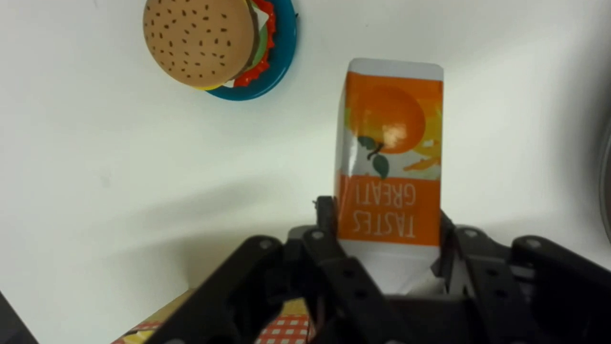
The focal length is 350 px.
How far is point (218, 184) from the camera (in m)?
0.313
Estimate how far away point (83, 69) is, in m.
0.300
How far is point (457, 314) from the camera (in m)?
0.090
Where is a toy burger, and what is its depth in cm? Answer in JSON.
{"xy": [219, 41], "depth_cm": 19.7}
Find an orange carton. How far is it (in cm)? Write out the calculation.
Position in the image: (389, 135)
Edges: (337, 174), (440, 177)
Apparent size = sqrt((440 - 337)^2 + (177 - 174)^2) = 103 px
Physical size: about 4.0 cm
Distance from the camera = focal length * physical size / apparent size = 350 * 4.0 / 103 = 13.6 cm
